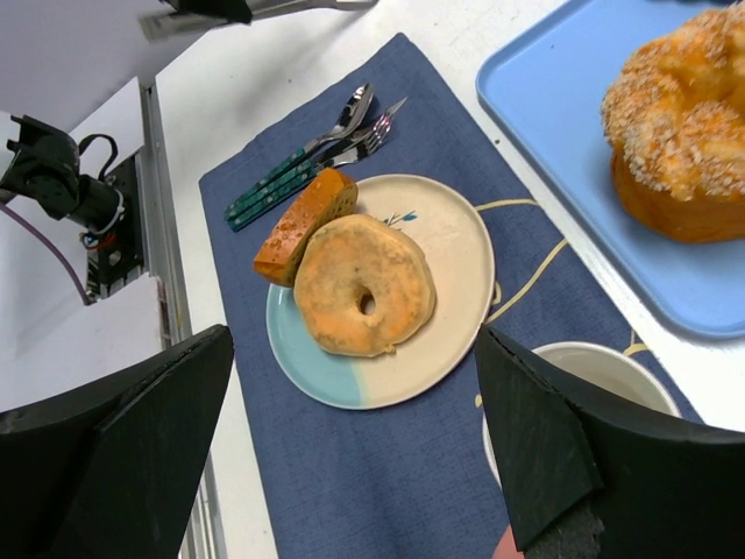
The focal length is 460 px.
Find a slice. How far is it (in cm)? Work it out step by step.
Position in the image: (330, 197)
Edges: (265, 277), (347, 176)
Size in the image = sqrt((347 - 265)^2 + (277 - 176)^2) = 130 px
Physical size: about 10.7 cm
Distance = focal length * physical size / size in the image = 460 * 10.7 / 130 = 37.9 cm
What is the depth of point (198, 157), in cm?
59.4
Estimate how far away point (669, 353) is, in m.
0.277
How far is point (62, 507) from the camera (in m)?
0.063
